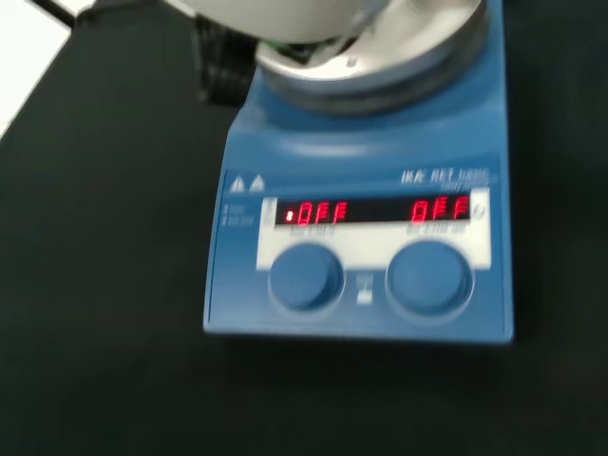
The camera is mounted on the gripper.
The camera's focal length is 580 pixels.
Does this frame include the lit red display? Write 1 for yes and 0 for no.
1

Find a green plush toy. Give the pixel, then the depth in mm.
I don't see a green plush toy.

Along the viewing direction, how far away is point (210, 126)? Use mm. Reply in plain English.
Looks like 444 millimetres.

